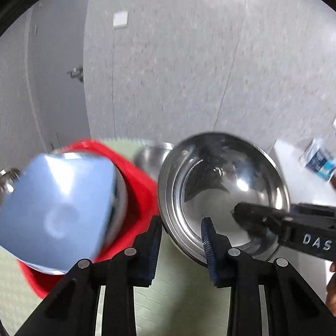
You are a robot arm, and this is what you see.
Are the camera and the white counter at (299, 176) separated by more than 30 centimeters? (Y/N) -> Y
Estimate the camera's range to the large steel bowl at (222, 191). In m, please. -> Around 0.181 meters
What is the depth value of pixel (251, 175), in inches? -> Around 7.1 inches
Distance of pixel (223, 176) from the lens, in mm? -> Around 184 millimeters
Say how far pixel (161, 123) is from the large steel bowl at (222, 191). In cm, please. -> Around 73.6 centimeters
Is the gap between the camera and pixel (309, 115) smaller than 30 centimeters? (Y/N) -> N
